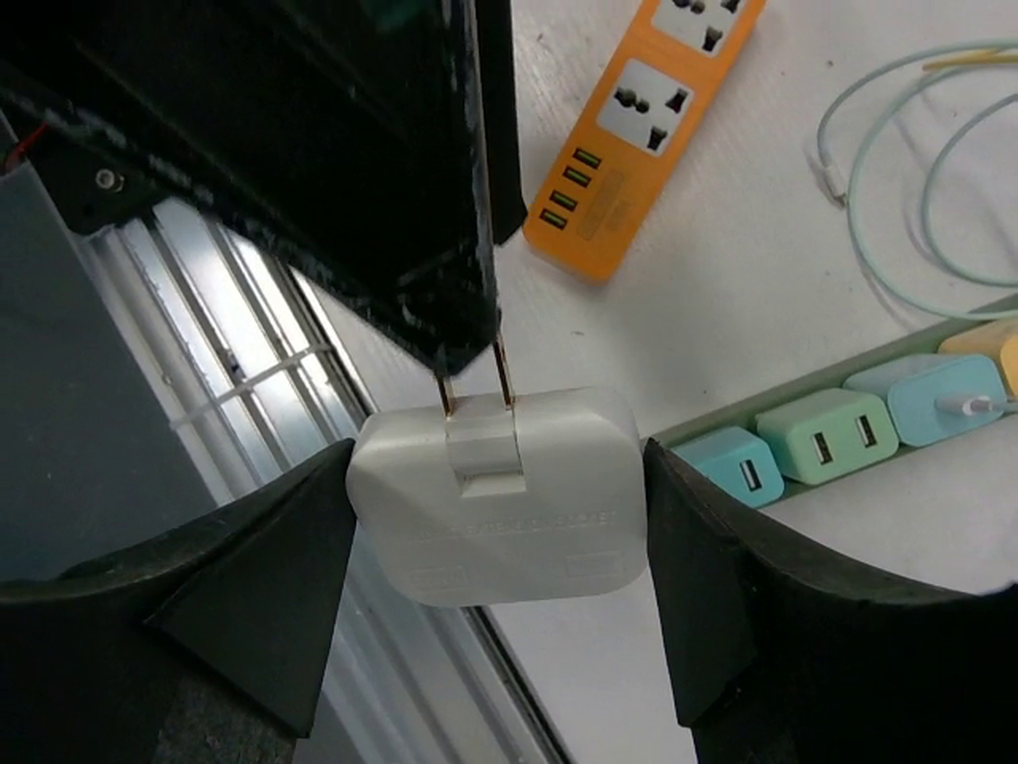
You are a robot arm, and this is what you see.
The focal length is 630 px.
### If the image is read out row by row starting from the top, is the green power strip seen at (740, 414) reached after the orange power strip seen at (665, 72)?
yes

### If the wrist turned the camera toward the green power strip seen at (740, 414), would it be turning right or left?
right

